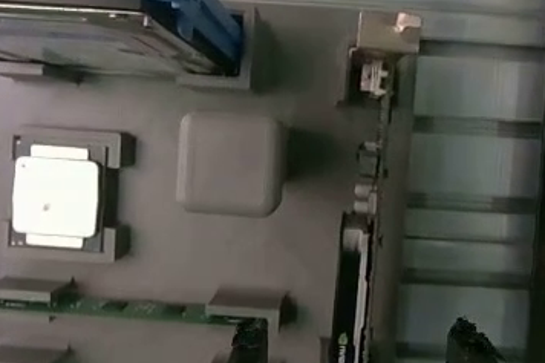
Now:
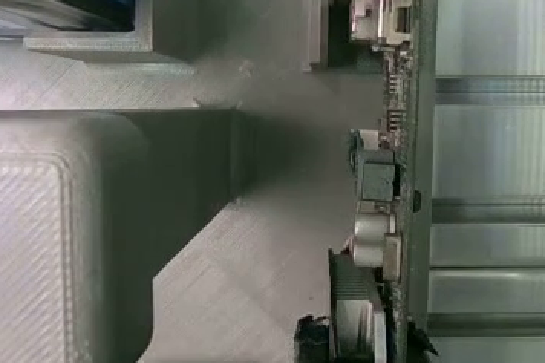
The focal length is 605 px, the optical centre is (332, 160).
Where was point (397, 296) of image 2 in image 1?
[375, 224]
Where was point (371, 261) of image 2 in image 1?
[363, 209]
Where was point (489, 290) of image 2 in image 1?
[440, 253]
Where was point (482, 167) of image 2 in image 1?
[439, 173]
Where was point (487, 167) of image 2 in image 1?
[442, 173]
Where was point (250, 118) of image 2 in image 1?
[294, 133]
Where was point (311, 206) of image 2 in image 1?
[329, 190]
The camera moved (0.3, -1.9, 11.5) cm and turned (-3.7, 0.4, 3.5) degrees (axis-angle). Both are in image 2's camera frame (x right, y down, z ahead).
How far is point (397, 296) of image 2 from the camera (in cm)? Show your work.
Same point in image 1: (375, 224)
Lens distortion: small
Without the rotation = (375, 224) rotated by (3.7, -0.4, -3.5) degrees = (373, 182)
Shift in y = 182 - 296 = -114 px
Pixels from centre = 182 - 160 = 22 px
Depth = (focal length · move down - pixels from centre · move ahead) / shift = (605 · (-1.9) - 22 · 11.5) / (-114) = (-1149.5 - 253) / (-114) = -1402.5 / (-114) = 12.3 cm
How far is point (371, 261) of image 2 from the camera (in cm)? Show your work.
Same point in image 1: (363, 209)
Lens distortion: small
Without the rotation = (363, 209) rotated by (3.7, -0.4, -3.5) degrees = (360, 168)
Shift in y = 168 - 261 = -93 px
Pixels from centre = 168 - 160 = 8 px
Depth = (focal length · move down - pixels from centre · move ahead) / shift = (605 · (-1.9) - 8 · 11.5) / (-93) = (-1149.5 - 92) / (-93) = -1241.5 / (-93) = 13.3 cm
